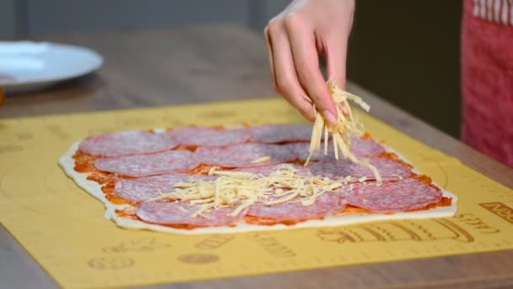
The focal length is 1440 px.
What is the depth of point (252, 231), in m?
1.06
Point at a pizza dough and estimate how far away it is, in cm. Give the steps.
Position in the image: (255, 159)
Endpoints: (59, 162), (454, 196)
Apparent size = √((454 - 59)² + (196 - 162)²) = 396 px
True size ≈ 32.8 cm
Depth = focal length · true size / apparent size = 1440 · 32.8 / 396 = 119.3 cm
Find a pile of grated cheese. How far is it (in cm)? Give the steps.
Position in the image: (250, 190)
Endpoints: (147, 200), (363, 180)
Apparent size = √((363 - 147)² + (200 - 180)²) = 217 px
True size ≈ 17.0 cm
Depth = focal length · true size / apparent size = 1440 · 17.0 / 217 = 112.8 cm
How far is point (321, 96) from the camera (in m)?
1.17
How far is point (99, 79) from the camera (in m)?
1.59
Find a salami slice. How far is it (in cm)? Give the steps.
Position in the image: (185, 215)
Endpoints: (136, 211), (242, 217)
Apparent size = √((242 - 136)² + (217 - 211)²) = 106 px
True size ≈ 8.0 cm
Depth = focal length · true size / apparent size = 1440 · 8.0 / 106 = 108.7 cm
